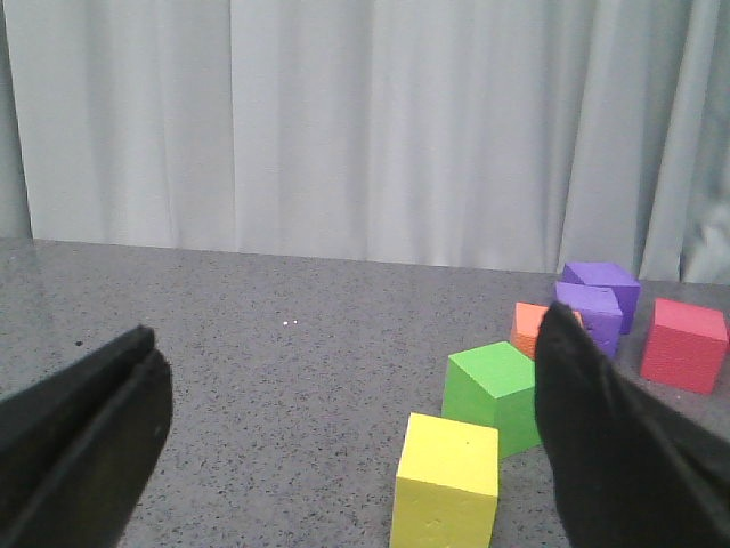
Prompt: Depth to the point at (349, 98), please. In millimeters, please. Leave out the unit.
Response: 712

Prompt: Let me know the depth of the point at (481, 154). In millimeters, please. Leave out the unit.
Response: 717

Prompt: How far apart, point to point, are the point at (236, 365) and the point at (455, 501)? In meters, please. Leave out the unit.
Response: 0.272

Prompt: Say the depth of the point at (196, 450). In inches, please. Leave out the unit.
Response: 17.0

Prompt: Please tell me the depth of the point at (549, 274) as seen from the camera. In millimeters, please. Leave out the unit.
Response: 763

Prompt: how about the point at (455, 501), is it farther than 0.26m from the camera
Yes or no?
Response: yes

